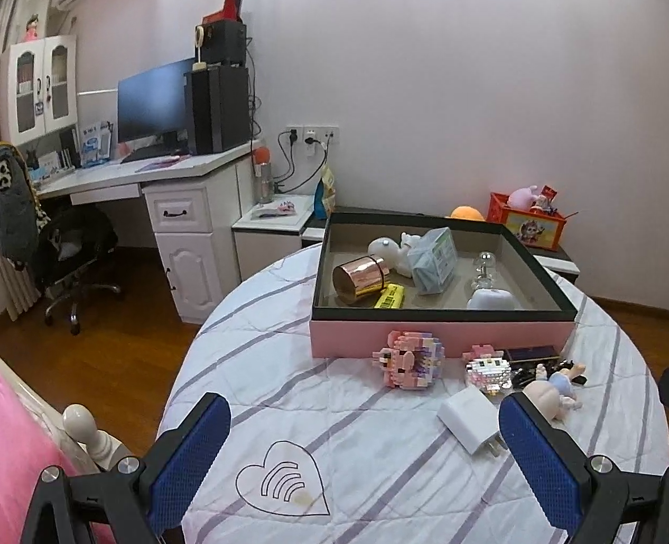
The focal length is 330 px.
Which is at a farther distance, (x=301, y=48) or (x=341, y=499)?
(x=301, y=48)

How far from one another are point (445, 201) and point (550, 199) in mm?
523

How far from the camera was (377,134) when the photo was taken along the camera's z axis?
1.358 meters

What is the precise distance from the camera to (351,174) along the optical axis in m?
1.472

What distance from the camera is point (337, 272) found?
365 mm

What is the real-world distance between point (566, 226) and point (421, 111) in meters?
0.928

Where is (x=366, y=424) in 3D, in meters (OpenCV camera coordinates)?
(0.024, 0.120, 0.237)

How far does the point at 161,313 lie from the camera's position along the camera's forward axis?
1.474 metres

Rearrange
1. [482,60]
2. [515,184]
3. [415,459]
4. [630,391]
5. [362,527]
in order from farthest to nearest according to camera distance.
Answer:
[515,184], [482,60], [630,391], [415,459], [362,527]

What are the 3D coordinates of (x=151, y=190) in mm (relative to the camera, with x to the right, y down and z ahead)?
(-699, -322, 1076)

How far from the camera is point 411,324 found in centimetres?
28.0

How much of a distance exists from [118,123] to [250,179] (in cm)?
89.2

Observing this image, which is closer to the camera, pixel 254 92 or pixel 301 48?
pixel 301 48

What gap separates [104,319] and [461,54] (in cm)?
213.6

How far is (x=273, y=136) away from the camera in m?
1.435

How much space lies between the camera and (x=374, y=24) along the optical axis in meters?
1.100

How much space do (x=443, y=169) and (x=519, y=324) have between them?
1.252 metres

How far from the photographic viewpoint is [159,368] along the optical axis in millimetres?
1169

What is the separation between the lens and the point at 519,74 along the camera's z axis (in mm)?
1070

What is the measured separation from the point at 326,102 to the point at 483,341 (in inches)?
52.71

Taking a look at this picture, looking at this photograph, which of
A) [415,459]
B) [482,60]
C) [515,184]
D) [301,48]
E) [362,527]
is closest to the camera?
[362,527]

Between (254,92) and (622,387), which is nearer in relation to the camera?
(622,387)

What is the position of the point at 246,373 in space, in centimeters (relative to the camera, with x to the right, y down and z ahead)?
(-8.2, 9.1, 28.1)
